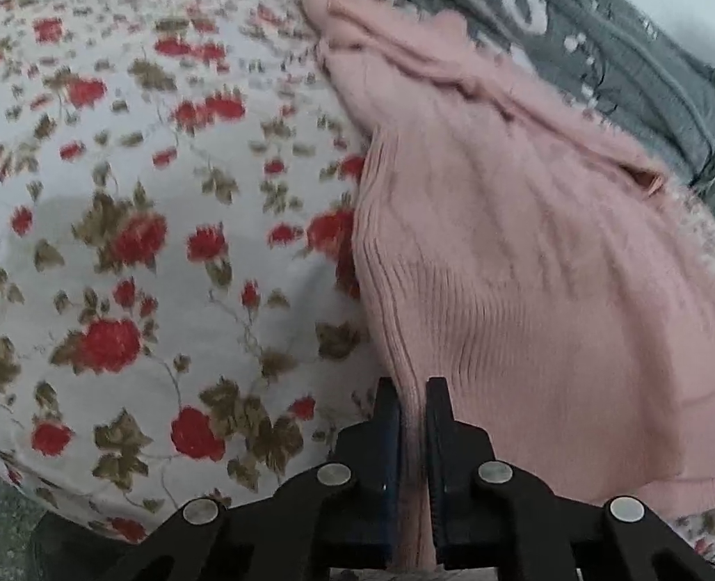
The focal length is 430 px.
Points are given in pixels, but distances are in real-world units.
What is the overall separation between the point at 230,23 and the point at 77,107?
135mm

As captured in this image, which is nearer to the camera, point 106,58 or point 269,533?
point 269,533

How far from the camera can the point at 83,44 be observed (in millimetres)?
163

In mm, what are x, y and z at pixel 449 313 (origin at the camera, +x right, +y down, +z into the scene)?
(32, 8, 146)

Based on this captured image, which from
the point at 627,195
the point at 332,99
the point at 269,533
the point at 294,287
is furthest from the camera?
the point at 627,195

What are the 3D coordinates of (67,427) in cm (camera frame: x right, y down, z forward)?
(-9.5, 4.4, 11.0)

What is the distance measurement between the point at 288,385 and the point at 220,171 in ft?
0.273

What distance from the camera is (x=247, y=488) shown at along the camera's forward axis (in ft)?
0.401

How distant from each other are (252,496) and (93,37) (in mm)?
232

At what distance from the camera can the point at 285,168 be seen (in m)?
0.166

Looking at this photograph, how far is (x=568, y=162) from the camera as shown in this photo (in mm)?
271

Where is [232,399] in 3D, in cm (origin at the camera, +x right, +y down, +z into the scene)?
(-4.1, 3.5, 13.3)

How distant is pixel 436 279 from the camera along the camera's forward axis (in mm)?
150

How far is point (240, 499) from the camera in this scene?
0.395ft

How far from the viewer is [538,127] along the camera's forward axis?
29.7cm

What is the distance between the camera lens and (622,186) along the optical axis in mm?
311

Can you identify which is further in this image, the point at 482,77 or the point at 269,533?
the point at 482,77

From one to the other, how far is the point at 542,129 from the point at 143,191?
0.948 feet

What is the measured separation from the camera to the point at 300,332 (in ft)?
0.472

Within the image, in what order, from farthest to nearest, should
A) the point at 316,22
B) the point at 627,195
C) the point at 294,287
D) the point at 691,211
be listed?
the point at 691,211
the point at 627,195
the point at 316,22
the point at 294,287

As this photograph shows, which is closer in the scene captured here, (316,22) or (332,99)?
(332,99)

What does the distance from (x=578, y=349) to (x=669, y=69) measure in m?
0.631

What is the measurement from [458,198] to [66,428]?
0.592ft
